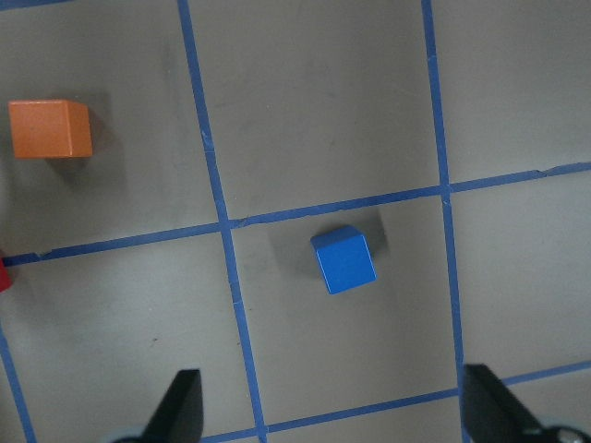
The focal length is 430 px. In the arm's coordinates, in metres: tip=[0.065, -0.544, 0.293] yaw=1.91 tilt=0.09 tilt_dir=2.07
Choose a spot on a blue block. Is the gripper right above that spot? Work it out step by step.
Blue block: pixel (342, 249)
Going straight down, the gripper lands at: (284, 249)
Error right in the picture ≈ 0.052 m
Error up in the picture ≈ 0.007 m
Picture right, in the arm's axes = (cos(yaw), sin(yaw)) = (cos(1.91), sin(1.91)) = (-0.333, 0.943)
Picture up, in the arm's axes = (-sin(yaw), cos(yaw)) = (-0.943, -0.333)
Move = error right * picture right + error up * picture up = 0.052 * (-0.333, 0.943) + 0.007 * (-0.943, -0.333) = (-0.024, 0.047) m
New position = tip + move = (0.065, -0.544) + (-0.024, 0.047) = (0.041, -0.497) m
Distance to move = sqrt((-0.024)^2 + 0.047^2) = 0.053 m
Lined up (within 0.02 m)? 0.053 >= 0.02, so no
